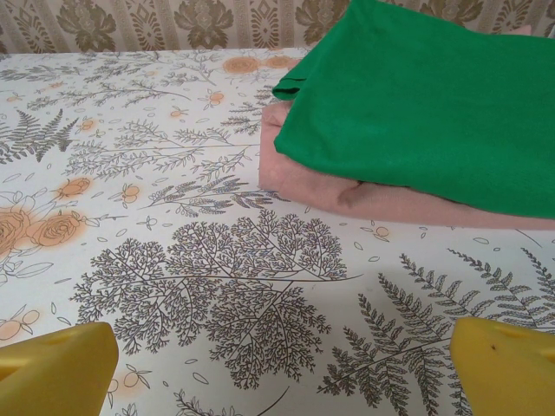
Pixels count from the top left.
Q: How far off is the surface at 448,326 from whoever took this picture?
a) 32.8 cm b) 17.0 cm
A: b)
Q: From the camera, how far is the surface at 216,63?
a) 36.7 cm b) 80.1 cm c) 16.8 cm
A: a)
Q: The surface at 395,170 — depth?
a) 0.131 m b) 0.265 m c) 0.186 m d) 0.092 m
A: c)
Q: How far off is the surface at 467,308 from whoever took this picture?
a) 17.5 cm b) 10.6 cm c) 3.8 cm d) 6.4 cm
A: a)
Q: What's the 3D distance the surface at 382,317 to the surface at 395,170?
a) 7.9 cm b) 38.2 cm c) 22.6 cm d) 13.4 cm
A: a)
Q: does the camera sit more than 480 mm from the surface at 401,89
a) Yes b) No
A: b)
